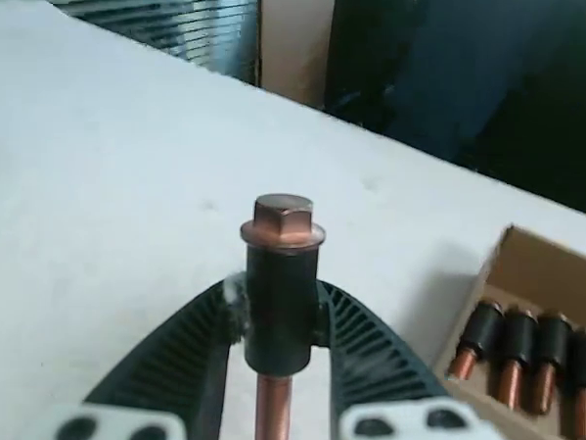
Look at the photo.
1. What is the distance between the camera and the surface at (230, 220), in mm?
It's 312 millimetres away.
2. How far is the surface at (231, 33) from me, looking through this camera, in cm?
101.0 centimetres.
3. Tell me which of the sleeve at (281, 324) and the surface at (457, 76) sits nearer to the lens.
The sleeve at (281, 324) is the nearer one.
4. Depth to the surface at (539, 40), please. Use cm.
Estimated at 40.3 centimetres.
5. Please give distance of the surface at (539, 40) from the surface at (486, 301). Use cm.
28.2 centimetres or so.
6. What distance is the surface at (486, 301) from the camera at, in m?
The camera is 0.256 metres from the surface at (486, 301).
